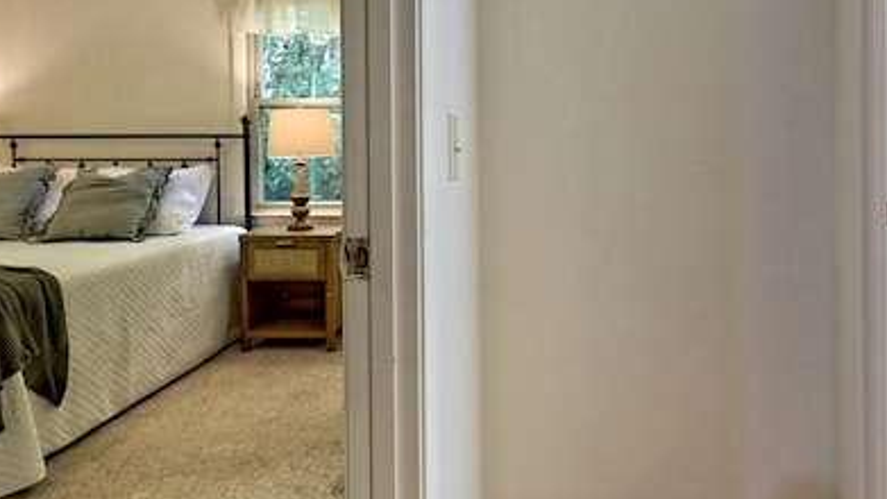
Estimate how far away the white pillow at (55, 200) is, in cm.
404.5
